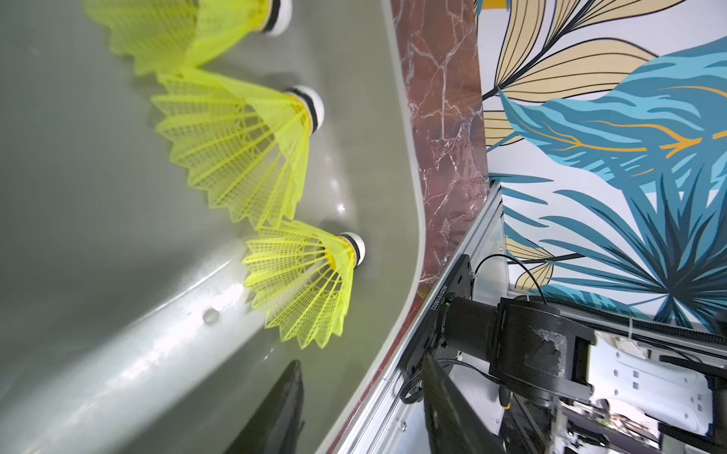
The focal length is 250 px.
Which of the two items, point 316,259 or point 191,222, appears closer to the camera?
point 191,222

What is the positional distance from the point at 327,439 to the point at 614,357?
1.017 ft

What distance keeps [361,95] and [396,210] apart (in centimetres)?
7.1

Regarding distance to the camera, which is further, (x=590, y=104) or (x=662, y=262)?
(x=662, y=262)

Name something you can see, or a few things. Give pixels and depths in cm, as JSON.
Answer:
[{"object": "shuttlecock", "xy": [307, 282], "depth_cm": 17.1}, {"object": "box", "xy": [98, 236], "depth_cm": 10.1}]

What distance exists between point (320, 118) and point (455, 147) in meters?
0.26

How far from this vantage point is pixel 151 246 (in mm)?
113

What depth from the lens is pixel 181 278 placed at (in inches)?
4.84

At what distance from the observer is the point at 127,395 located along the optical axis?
4.38 inches

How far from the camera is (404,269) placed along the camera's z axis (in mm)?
174

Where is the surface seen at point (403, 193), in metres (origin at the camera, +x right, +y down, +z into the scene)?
(0.027, -0.020, 0.167)

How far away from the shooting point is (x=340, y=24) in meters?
0.14

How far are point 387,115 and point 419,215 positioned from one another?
2.46 inches

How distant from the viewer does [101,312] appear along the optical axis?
4.06 inches

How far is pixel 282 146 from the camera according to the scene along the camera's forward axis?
103 mm

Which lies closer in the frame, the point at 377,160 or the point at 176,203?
the point at 176,203

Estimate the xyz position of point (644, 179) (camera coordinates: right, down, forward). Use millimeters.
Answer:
(436, -67, 392)

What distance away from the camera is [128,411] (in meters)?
0.11
